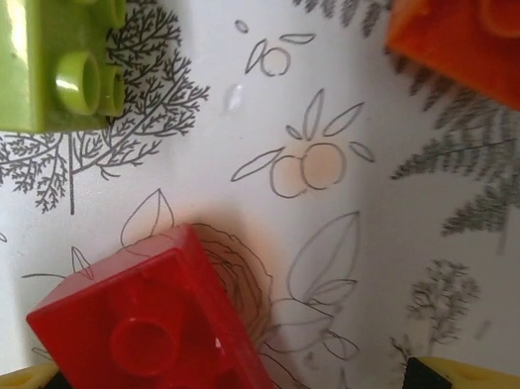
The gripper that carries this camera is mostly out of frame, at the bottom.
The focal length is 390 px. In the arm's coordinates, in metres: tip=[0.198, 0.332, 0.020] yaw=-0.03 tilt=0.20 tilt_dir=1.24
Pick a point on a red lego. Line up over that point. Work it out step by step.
Red lego: pixel (143, 331)
Going straight down, the gripper lands at: (244, 378)
Gap right in the picture ≈ -0.020 m
Gap up in the picture ≈ 0.021 m
Picture right, in the arm's axes = (cos(yaw), sin(yaw)) = (cos(-0.03), sin(-0.03)) = (1.000, -0.030)
Picture up, in the arm's axes = (-sin(yaw), cos(yaw)) = (0.030, 1.000)
Move = gap right × picture right + gap up × picture up = -0.020 × (1.000, -0.030) + 0.021 × (0.030, 1.000) = (-0.019, 0.022) m
Goal = tip + move = (0.198, 0.332) + (-0.019, 0.022) = (0.179, 0.354) m
Length of the move = √((-0.019)² + 0.022²) = 0.029 m
Lined up already (within 0.02 m)? 0.029 ≥ 0.02, so no
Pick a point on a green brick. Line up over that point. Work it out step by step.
Green brick: pixel (15, 62)
Going straight down, the gripper lands at: (244, 378)
Gap right in the picture ≈ -0.032 m
Gap up in the picture ≈ 0.067 m
Picture right, in the arm's axes = (cos(yaw), sin(yaw)) = (cos(-0.03), sin(-0.03)) = (1.000, -0.030)
Picture up, in the arm's axes = (-sin(yaw), cos(yaw)) = (0.030, 1.000)
Move = gap right × picture right + gap up × picture up = -0.032 × (1.000, -0.030) + 0.067 × (0.030, 1.000) = (-0.030, 0.068) m
Goal = tip + move = (0.198, 0.332) + (-0.030, 0.068) = (0.168, 0.400) m
Length of the move = √((-0.030)² + 0.068²) = 0.074 m
Lined up already (within 0.02 m)? 0.074 ≥ 0.02, so no
